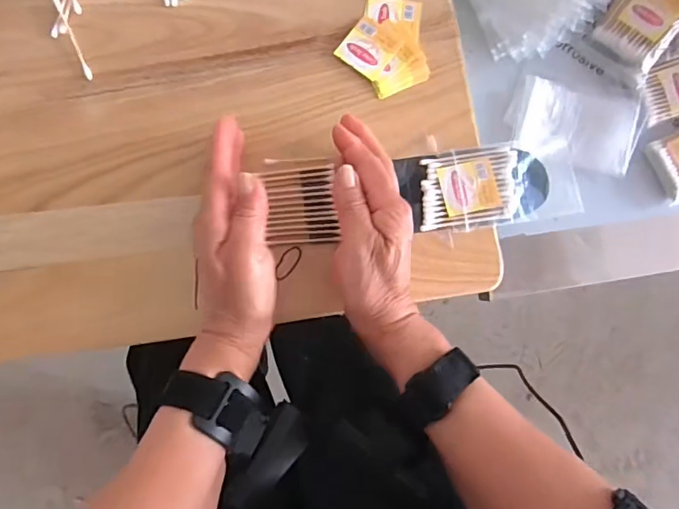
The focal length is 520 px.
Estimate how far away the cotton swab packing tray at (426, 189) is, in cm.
40.4
